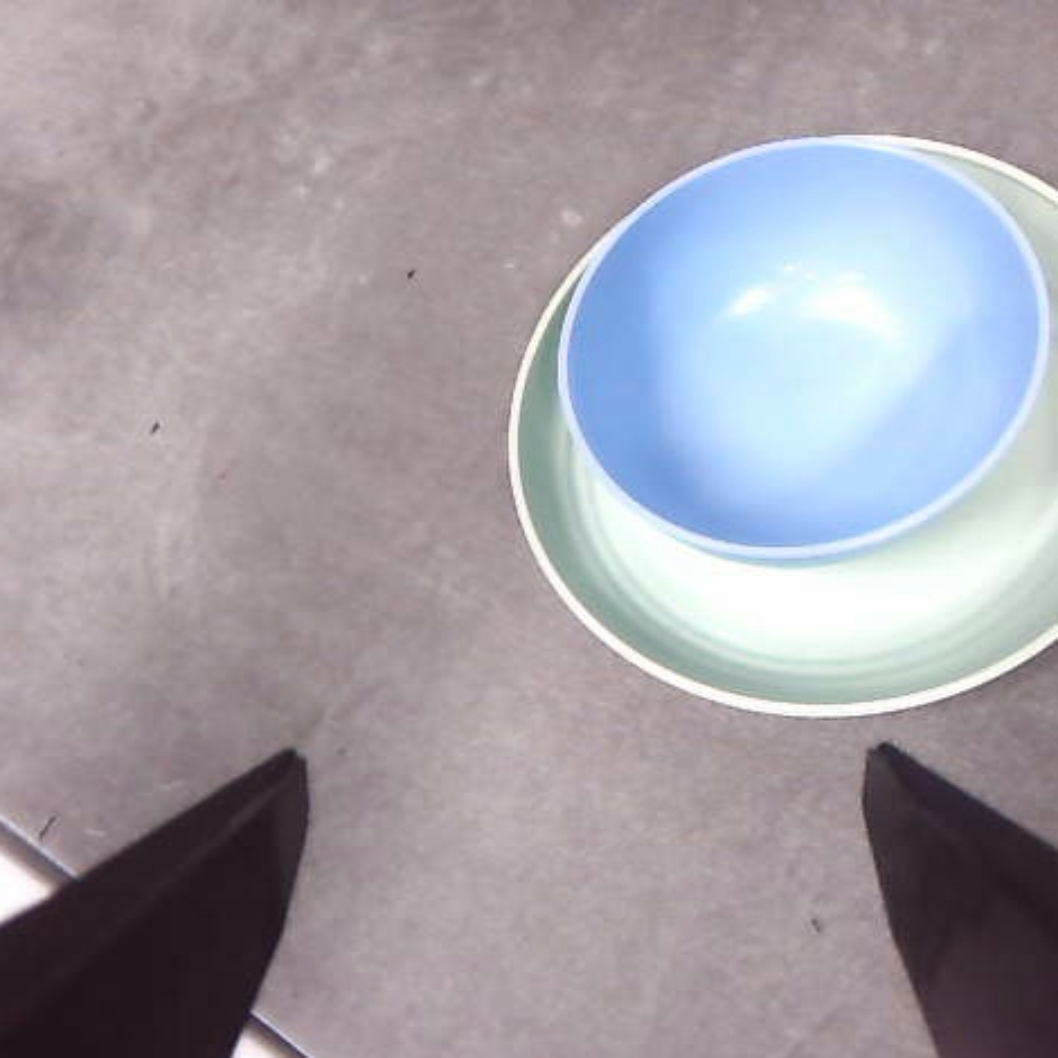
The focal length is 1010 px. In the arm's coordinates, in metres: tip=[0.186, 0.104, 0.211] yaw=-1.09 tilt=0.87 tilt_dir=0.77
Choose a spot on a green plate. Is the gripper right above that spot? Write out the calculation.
Green plate: at (1016, 584)
Spot straight below the gripper: (793, 926)
Gap right in the image ~ 0.074 m
Gap up in the image ~ 0.094 m
Image right, in the arm's axes = (cos(yaw), sin(yaw)) = (cos(-1.09), sin(-1.09)) = (0.462, -0.887)
Image up, in the arm's axes = (-sin(yaw), cos(yaw)) = (0.887, 0.462)
Move = gap right * image right + gap up * image up = 0.074 * (0.462, -0.887) + 0.094 * (0.887, 0.462) = (0.118, -0.022) m
Target = tip + move = (0.186, 0.104) + (0.118, -0.022) = (0.304, 0.082) m
Distance to move = sqrt(0.118**2 + (-0.022)**2) = 0.120 m
Lined up (within 0.02 m)? 0.120 >= 0.02, so no
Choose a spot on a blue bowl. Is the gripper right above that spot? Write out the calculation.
Blue bowl: at (804, 336)
Spot straight below the gripper: (793, 926)
Gap right in the image ~ 0.021 m
Gap up in the image ~ 0.196 m
Image right, in the arm's axes = (cos(yaw), sin(yaw)) = (cos(-1.09), sin(-1.09)) = (0.462, -0.887)
Image up, in the arm's axes = (-sin(yaw), cos(yaw)) = (0.887, 0.462)
Move = gap right * image right + gap up * image up = 0.021 * (0.462, -0.887) + 0.196 * (0.887, 0.462) = (0.184, 0.072) m
Target = tip + move = (0.186, 0.104) + (0.184, 0.072) = (0.370, 0.176) m
Distance to move = sqrt(0.184**2 + 0.072**2) = 0.198 m
Lined up (within 0.02 m)? 0.198 >= 0.02, so no
